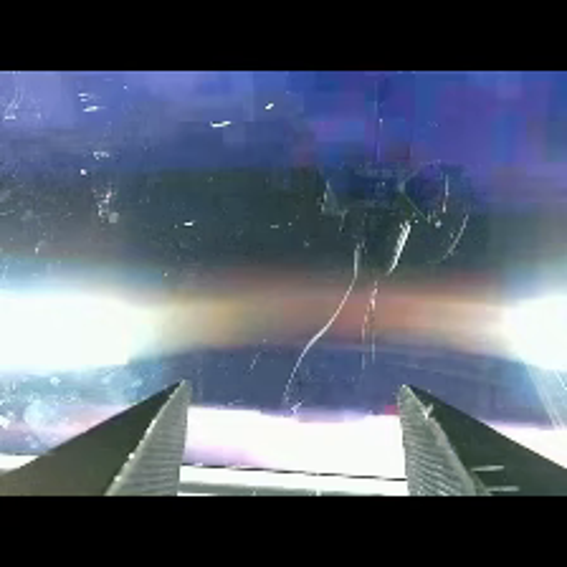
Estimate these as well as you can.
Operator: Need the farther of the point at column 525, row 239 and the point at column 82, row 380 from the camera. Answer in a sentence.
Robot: Measured from the camera, the farther of the point at column 525, row 239 and the point at column 82, row 380 is the point at column 82, row 380.
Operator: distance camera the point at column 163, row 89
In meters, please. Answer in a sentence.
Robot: The scene depth at the point at column 163, row 89 is 0.361 m.
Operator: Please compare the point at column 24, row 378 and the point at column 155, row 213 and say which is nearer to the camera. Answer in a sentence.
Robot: Looking at the point at column 24, row 378 and the point at column 155, row 213, the camera sits closer to the point at column 155, row 213.
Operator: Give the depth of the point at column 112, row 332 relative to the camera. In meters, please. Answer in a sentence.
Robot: The point at column 112, row 332 is at a depth of 0.425 m.
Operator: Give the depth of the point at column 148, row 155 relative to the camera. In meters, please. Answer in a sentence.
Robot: Measured from the camera, the point at column 148, row 155 is 0.376 m away.
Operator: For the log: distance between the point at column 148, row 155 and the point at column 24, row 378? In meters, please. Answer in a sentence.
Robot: As the crow flies, the point at column 148, row 155 to the point at column 24, row 378 is 0.199 m.
